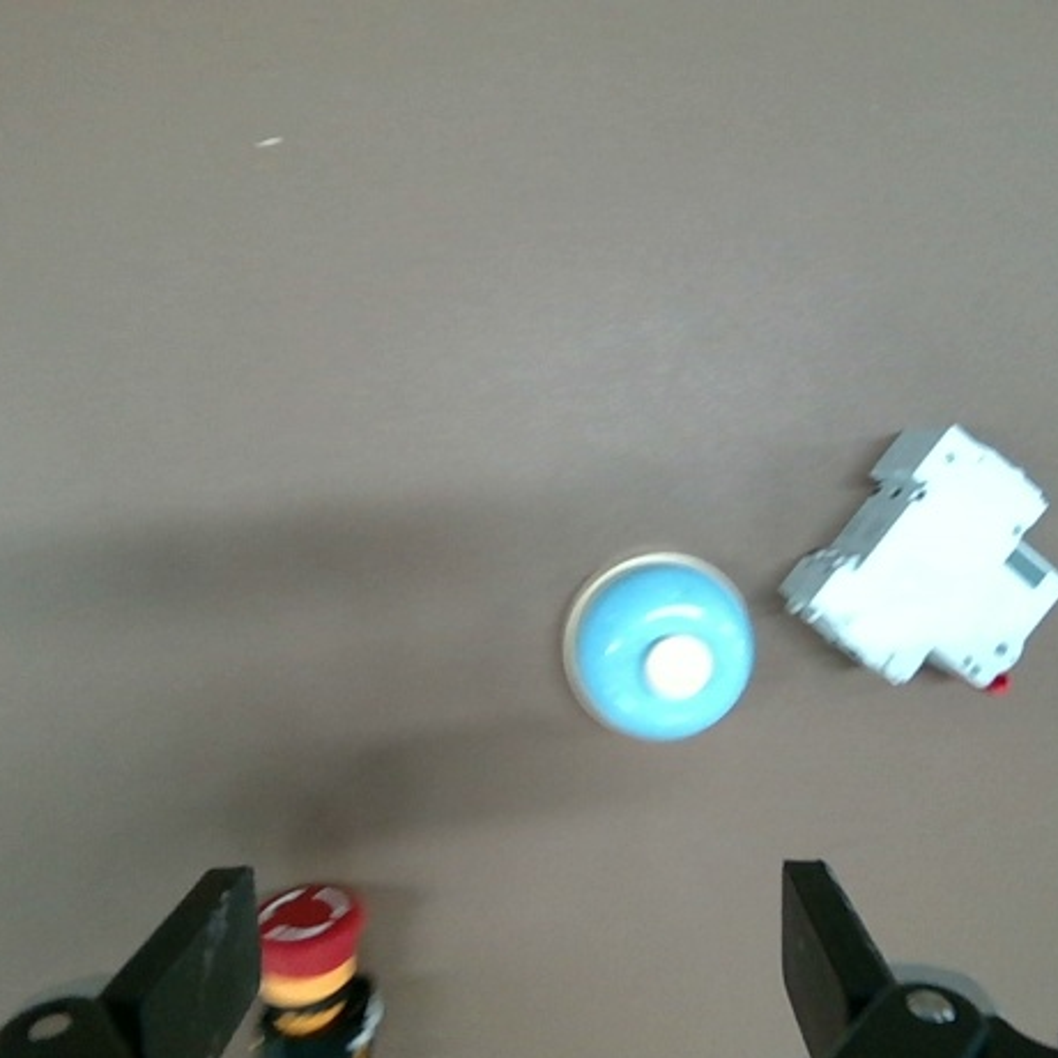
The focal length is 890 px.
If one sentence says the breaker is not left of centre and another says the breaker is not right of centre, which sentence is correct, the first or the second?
the first

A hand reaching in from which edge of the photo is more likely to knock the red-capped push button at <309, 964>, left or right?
left

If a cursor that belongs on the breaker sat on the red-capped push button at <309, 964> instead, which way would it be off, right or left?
left

